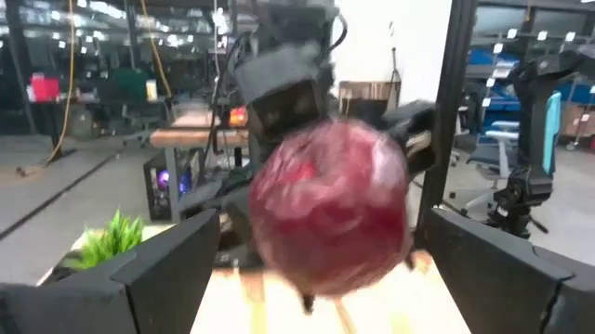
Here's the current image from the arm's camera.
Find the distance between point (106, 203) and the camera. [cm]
Somewhere near 279.4 cm.
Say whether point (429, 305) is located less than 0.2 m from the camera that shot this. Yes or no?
No
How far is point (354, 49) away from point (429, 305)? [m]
My estimate is 4.783 m.
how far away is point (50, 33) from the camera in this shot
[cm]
Close to 378.0 cm.
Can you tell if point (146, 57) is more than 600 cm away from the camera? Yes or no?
No
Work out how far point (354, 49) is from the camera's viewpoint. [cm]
473.9 cm, roughly.
